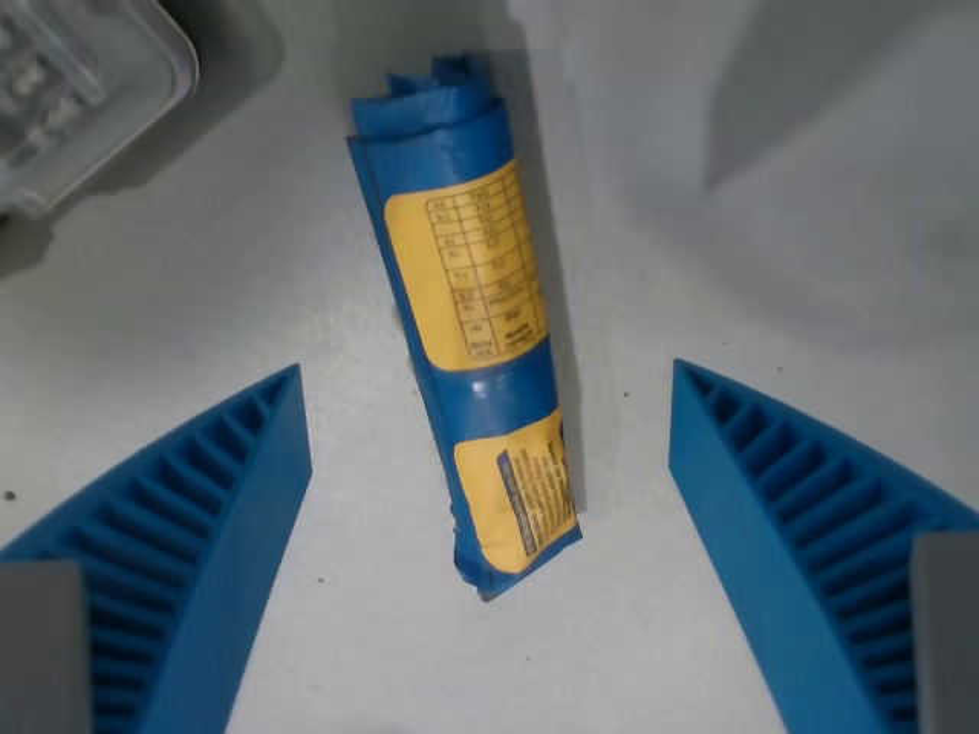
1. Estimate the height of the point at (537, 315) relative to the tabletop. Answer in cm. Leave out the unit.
2.3
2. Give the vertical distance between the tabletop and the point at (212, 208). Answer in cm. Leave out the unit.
0.0
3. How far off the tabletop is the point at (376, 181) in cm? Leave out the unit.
2.1
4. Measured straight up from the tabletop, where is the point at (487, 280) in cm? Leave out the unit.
2.9
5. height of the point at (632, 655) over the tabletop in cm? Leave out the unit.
0.0
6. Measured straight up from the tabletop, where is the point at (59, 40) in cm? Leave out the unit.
2.0
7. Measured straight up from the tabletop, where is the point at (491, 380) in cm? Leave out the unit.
2.9
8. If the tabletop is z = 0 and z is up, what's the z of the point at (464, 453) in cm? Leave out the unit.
2.7
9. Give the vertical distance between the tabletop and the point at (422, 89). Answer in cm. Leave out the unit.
2.2
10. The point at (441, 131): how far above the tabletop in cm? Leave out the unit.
2.8
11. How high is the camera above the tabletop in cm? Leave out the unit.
24.3
